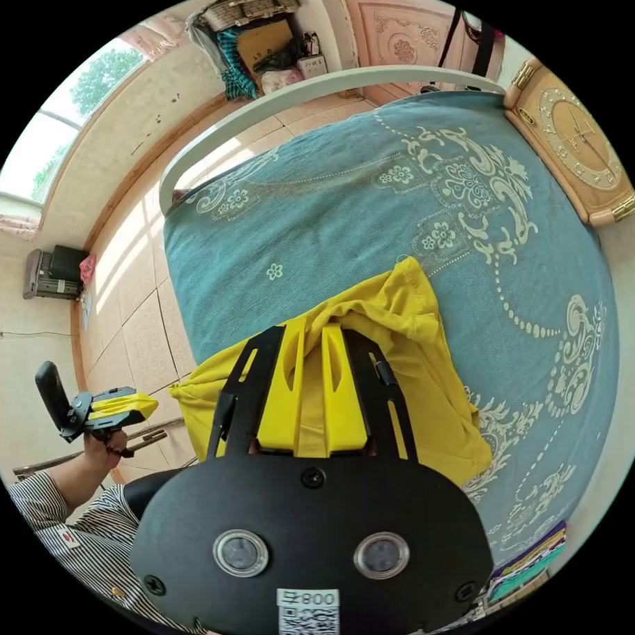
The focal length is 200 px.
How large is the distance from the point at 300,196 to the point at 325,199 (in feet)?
0.121

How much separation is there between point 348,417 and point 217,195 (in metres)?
0.372

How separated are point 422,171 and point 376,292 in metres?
0.209

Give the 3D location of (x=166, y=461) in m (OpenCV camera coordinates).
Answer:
(-1.073, 1.000, 0.889)

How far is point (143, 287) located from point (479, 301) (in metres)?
1.639

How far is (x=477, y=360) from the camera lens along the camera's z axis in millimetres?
202

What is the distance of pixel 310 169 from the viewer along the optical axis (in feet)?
0.826

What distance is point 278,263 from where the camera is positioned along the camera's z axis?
253mm

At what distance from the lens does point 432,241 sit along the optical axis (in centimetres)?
22.1

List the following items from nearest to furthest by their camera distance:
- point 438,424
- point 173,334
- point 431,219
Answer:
point 438,424, point 431,219, point 173,334

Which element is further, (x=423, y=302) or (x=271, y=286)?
(x=271, y=286)

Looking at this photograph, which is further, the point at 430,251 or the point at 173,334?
the point at 173,334

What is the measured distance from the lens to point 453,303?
8.43 inches

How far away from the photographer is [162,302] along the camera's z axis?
967 mm

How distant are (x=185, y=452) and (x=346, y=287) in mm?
1349

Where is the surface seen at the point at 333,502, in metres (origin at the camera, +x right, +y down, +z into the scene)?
(0.004, 0.048, 0.036)

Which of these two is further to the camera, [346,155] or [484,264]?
[346,155]

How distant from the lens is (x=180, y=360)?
90.9 cm

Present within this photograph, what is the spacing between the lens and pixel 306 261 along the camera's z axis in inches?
9.76

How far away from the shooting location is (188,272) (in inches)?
11.01

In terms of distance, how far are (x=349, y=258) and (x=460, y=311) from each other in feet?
0.520

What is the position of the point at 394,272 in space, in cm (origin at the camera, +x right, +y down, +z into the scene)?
(8.7, -5.2, 20.9)

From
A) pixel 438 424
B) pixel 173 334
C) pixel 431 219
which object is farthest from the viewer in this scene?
pixel 173 334
